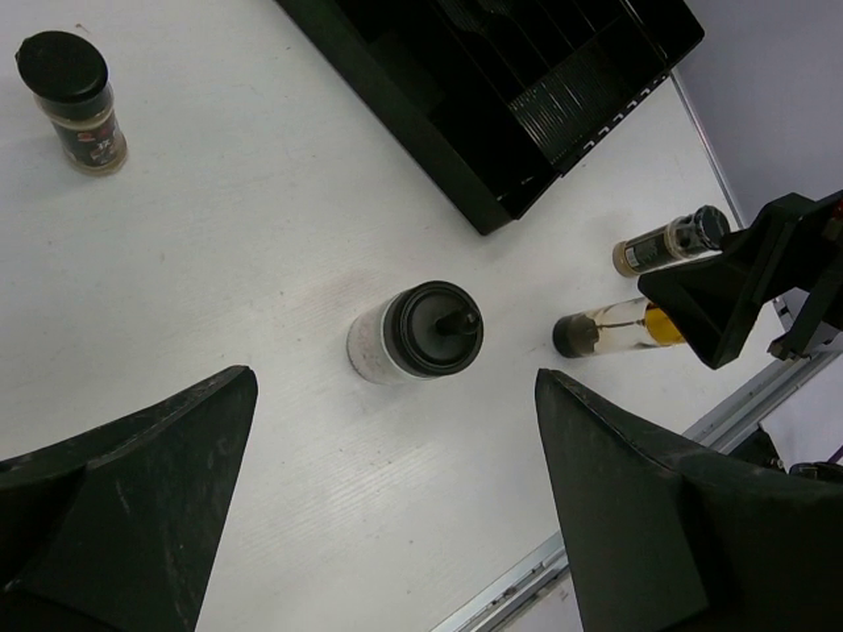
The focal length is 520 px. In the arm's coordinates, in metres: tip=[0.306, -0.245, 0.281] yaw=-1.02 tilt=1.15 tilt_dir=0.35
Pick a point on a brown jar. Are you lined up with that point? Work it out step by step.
Brown jar: at (73, 99)
Where the gripper would land if it went straight down: (263, 413)
Offset right in the image: about -0.125 m
Offset up in the image: about 0.159 m
Image right, in the arm's axes = (cos(yaw), sin(yaw)) = (cos(-1.02), sin(-1.02)) = (0.523, -0.852)
Image up, in the arm's axes = (-sin(yaw), cos(yaw)) = (0.852, 0.523)
Move = offset right * image right + offset up * image up = -0.125 * (0.523, -0.852) + 0.159 * (0.852, 0.523) = (0.070, 0.190) m
Target = tip + move = (0.306, -0.245) + (0.070, 0.190) = (0.376, -0.055) m
Length of the move = sqrt(0.070^2 + 0.190^2) = 0.202 m
Lined up (within 0.02 m)? 0.202 >= 0.02, so no
